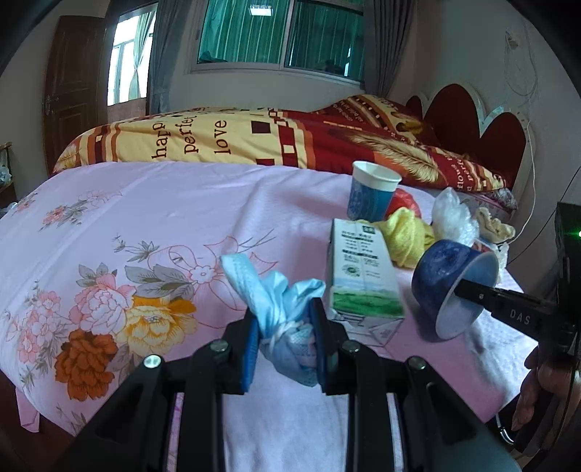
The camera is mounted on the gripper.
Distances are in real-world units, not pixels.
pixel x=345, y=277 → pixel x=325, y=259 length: 7.9 cm
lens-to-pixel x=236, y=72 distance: 145.5 cm
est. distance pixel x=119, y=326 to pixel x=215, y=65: 215.0 cm
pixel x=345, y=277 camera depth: 15.7 cm
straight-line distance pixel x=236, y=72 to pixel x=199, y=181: 179.0 cm
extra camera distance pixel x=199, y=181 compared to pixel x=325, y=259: 13.8 cm
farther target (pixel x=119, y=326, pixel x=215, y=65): pixel x=215, y=65
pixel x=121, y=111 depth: 233.8 cm
